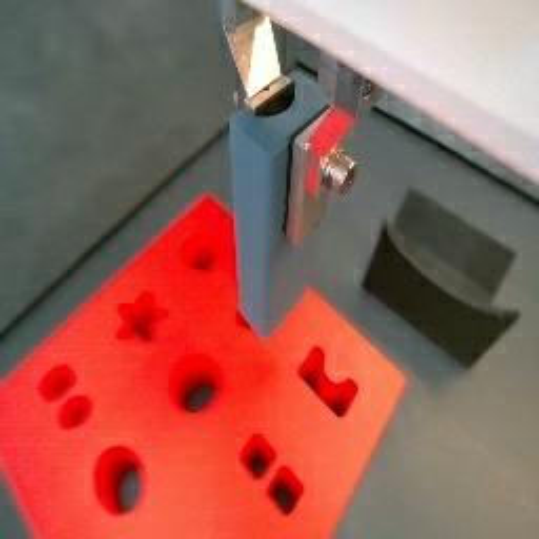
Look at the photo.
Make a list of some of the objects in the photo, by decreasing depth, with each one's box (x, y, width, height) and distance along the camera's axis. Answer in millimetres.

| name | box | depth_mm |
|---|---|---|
| black curved block | [364, 192, 154, 174] | 356 |
| red board with holes | [0, 198, 404, 341] | 238 |

